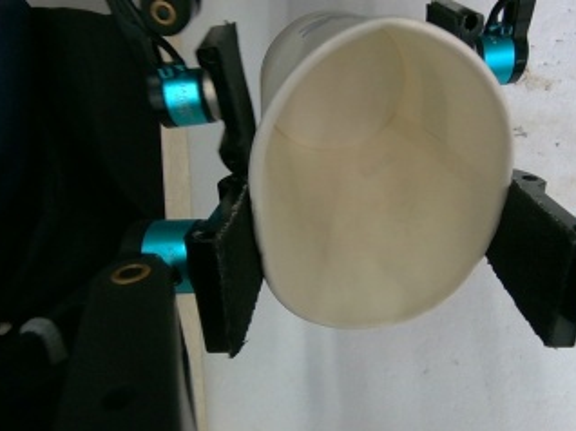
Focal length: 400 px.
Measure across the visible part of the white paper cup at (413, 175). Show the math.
Actual span ≈ 5.9 cm
Edge pixels: (250, 162), (508, 184)
Span in pixels = √((508 − 250)² + (184 − 162)²) = 259 px
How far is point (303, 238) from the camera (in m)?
0.106
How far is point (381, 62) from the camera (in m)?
0.125
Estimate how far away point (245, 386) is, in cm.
17.0
